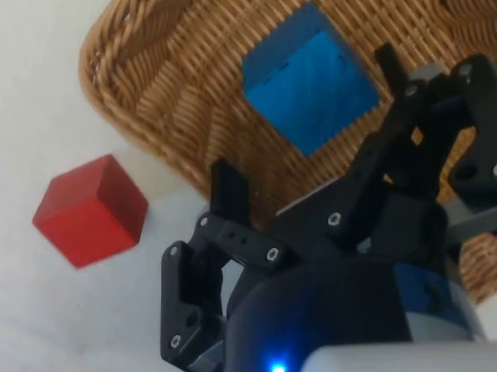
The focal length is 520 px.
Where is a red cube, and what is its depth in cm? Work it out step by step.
Position in the image: (90, 210)
Edge pixels: (53, 244), (132, 182)
Apparent size = sqrt((132 - 53)^2 + (244 - 182)^2) = 100 px
Real size ≈ 6.6 cm
Depth = focal length * real size / apparent size = 520 * 6.6 / 100 = 34.3 cm
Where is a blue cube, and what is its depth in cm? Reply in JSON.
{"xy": [312, 80], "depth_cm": 25.2}
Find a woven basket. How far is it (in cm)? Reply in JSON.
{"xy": [163, 101], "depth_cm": 29.3}
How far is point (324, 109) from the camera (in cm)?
26.2
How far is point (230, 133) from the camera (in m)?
0.32
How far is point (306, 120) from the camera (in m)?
0.27
